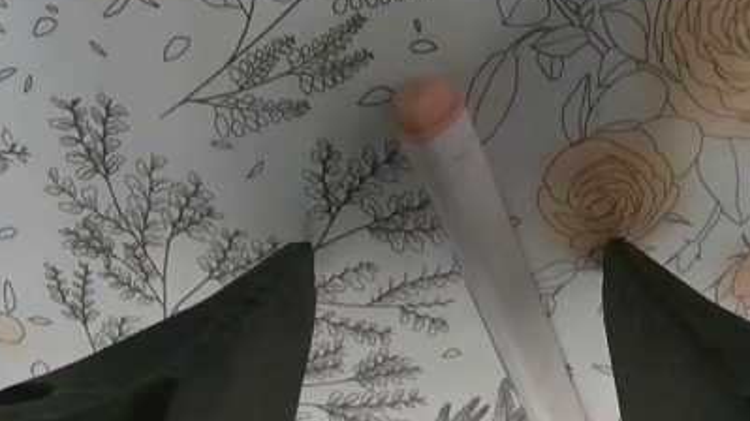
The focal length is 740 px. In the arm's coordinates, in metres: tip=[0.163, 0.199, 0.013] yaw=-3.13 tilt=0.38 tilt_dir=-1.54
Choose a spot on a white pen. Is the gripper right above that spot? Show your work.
White pen: at (446, 151)
Going straight down, the gripper lands at: (458, 255)
Offset right in the picture ≈ -0.002 m
Offset up in the picture ≈ 0.025 m
Picture right, in the arm's axes = (cos(yaw), sin(yaw)) = (cos(-3.13), sin(-3.13)) = (-1.000, -0.012)
Picture up, in the arm's axes = (-sin(yaw), cos(yaw)) = (0.012, -1.000)
Move = offset right × picture right + offset up × picture up = -0.002 × (-1.000, -0.012) + 0.025 × (0.012, -1.000) = (0.002, -0.025) m
Goal = tip + move = (0.163, 0.199) + (0.002, -0.025) = (0.165, 0.174) m
Length of the move = √(0.002² + (-0.025)²) = 0.025 m
Lined up (within 0.02 m)? 0.025 ≥ 0.02, so no
